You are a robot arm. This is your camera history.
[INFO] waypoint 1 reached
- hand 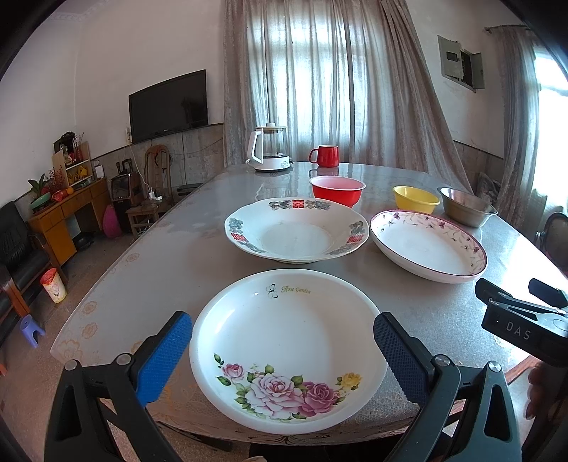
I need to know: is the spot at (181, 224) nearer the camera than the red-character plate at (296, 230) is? No.
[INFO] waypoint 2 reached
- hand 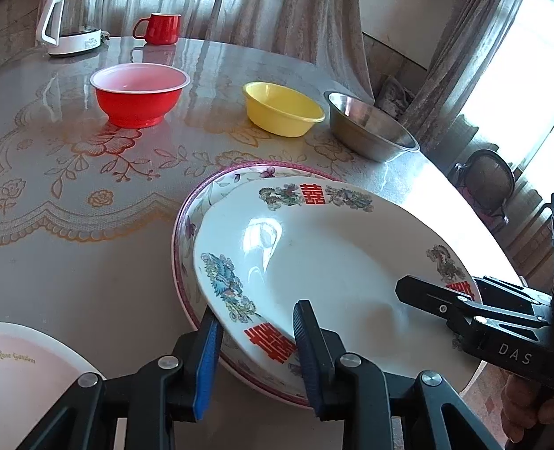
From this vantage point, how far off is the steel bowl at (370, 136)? Approximately 0.341 meters.
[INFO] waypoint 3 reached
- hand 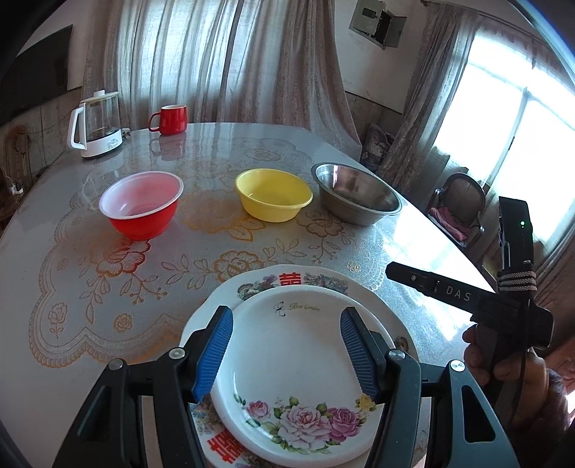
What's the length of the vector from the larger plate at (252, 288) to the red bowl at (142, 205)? Approximately 0.221 meters.
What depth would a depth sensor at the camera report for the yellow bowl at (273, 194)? Approximately 0.358 meters.
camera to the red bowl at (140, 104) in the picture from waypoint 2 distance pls Approximately 0.226 meters.
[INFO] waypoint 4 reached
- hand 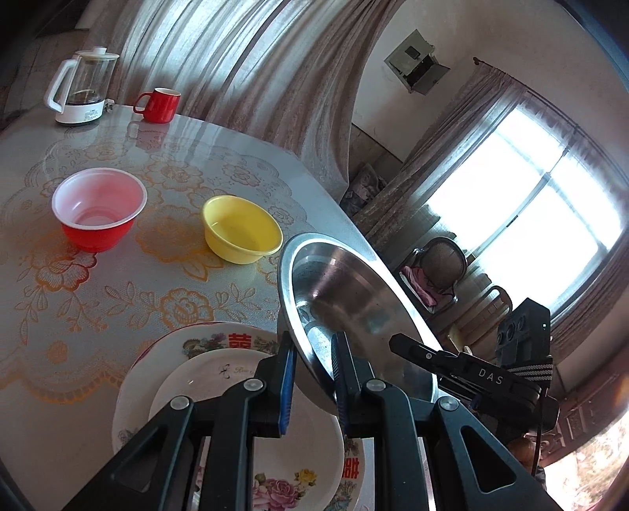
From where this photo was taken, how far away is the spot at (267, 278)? Approximately 0.318 meters.
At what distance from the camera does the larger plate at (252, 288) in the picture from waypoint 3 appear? Approximately 0.184 meters.
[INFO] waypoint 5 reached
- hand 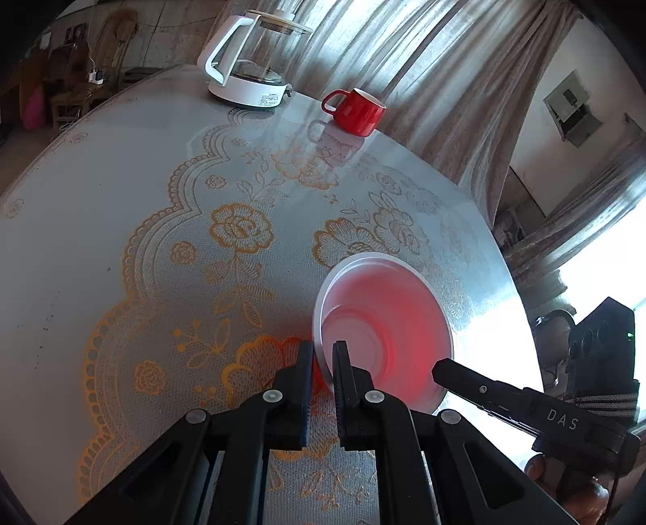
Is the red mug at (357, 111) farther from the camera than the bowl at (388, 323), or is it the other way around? The red mug.
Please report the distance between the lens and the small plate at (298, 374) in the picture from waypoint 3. Approximately 0.158 meters.
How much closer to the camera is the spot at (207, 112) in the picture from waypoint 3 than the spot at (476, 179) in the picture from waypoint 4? 0.394 meters.
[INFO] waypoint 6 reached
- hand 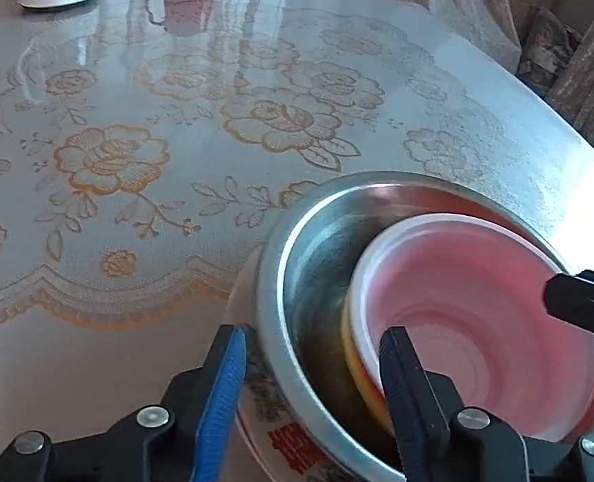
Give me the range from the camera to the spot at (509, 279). Approximately 0.202 meters.
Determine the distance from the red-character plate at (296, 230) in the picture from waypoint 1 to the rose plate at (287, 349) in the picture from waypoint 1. Approximately 0.204 meters.
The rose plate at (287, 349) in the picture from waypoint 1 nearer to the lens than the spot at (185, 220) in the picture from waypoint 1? Yes.
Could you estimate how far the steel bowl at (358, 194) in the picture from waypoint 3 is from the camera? Approximately 0.408 meters.
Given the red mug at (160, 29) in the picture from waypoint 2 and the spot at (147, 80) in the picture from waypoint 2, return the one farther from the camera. The red mug at (160, 29) in the picture from waypoint 2.
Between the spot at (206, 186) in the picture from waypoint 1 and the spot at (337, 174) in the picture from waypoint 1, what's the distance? Approximately 0.432 meters.
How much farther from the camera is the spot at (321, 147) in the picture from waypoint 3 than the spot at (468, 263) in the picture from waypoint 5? 0.263 meters.
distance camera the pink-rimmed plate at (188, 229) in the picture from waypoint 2 Approximately 0.153 meters.
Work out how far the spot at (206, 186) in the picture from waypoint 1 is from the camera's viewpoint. Approximately 0.627 meters.
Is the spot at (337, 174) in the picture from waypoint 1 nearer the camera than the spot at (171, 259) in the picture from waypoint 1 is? No.
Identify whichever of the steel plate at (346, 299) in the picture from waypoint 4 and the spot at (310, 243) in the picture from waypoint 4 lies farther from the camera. The steel plate at (346, 299) in the picture from waypoint 4.
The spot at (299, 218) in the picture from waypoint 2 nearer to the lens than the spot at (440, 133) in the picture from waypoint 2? Yes.
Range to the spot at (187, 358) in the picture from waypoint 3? Approximately 0.071 meters.
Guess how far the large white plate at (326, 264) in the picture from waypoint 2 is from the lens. Approximately 0.188 meters.
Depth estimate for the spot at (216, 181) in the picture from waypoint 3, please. Approximately 0.371 meters.
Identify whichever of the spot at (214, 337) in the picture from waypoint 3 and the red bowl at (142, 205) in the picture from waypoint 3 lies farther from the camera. The red bowl at (142, 205) in the picture from waypoint 3.
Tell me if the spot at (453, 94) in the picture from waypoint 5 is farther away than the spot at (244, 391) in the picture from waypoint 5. Yes.
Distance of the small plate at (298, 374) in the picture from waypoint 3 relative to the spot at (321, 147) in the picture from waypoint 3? Approximately 0.684 meters.
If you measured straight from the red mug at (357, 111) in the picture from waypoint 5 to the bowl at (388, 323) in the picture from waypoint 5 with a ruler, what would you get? Approximately 0.424 meters.
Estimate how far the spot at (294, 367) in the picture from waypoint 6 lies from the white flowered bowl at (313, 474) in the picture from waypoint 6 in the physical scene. Approximately 0.041 meters.
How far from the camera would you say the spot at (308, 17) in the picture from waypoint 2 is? Approximately 1.388 meters.
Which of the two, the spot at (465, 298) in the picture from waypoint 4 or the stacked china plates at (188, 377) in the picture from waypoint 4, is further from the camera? The spot at (465, 298) in the picture from waypoint 4.
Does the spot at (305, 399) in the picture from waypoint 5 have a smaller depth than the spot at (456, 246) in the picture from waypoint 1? Yes.
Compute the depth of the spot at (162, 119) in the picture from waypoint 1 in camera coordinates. Approximately 1.733 meters.
